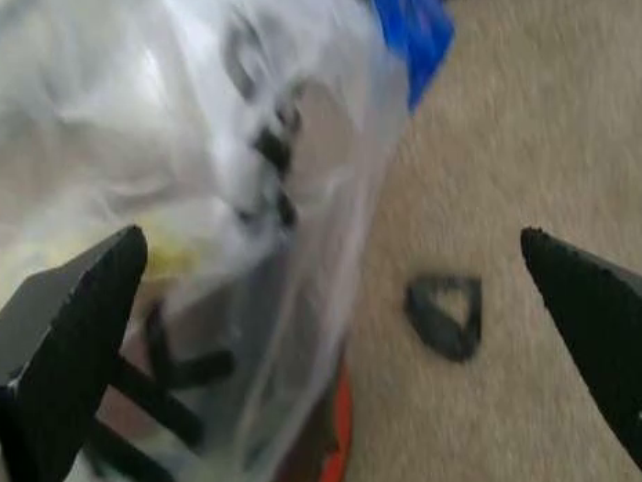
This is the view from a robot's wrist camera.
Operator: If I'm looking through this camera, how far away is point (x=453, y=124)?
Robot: ~44.5 cm
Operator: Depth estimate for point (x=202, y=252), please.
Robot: ~13.1 cm
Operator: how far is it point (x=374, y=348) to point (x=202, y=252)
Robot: ~27.3 cm
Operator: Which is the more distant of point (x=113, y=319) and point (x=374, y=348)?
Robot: Point (x=374, y=348)
